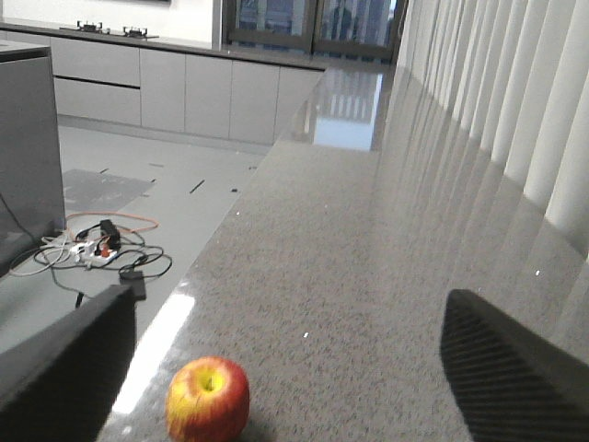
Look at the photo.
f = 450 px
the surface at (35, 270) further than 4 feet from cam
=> yes
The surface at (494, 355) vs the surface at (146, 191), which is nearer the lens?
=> I'd say the surface at (494, 355).
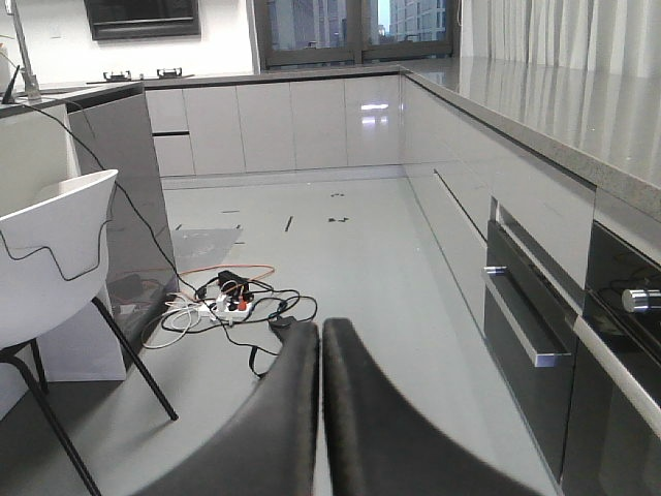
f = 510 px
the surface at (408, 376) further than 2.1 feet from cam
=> yes
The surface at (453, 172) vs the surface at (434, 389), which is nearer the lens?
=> I'd say the surface at (434, 389).
